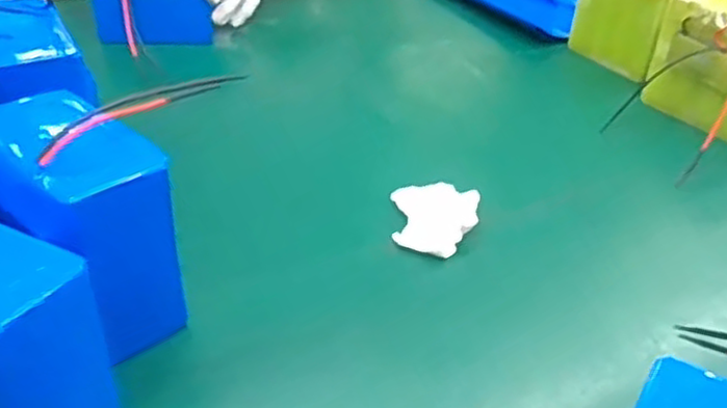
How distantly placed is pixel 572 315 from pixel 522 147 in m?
0.292

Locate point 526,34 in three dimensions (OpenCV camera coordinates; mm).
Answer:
(251, -258, 1106)

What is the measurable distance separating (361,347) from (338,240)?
13.9cm

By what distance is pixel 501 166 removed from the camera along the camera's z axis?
801mm

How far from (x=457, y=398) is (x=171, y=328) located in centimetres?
21.7

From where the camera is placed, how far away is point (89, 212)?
1.534 ft

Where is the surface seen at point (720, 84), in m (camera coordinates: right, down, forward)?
(0.410, -0.137, 0.808)

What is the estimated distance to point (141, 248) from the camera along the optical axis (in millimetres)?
508

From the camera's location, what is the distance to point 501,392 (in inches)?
20.54

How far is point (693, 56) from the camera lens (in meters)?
0.825

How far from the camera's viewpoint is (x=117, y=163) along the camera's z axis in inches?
19.07

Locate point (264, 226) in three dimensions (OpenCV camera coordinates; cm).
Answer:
(-9.5, 2.3, 73.2)

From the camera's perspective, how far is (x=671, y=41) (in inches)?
33.42

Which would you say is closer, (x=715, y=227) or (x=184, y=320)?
(x=184, y=320)

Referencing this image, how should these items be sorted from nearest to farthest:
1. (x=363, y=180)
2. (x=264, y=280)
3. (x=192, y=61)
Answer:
(x=264, y=280), (x=363, y=180), (x=192, y=61)

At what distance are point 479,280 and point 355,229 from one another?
5.04 inches

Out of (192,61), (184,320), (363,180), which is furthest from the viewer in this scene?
(192,61)

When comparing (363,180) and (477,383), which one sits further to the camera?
(363,180)

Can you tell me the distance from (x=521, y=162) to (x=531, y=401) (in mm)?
356

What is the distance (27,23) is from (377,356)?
16.17 inches

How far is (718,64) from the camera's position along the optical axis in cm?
80.3

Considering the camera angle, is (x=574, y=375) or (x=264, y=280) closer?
(x=574, y=375)

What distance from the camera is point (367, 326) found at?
0.576 meters
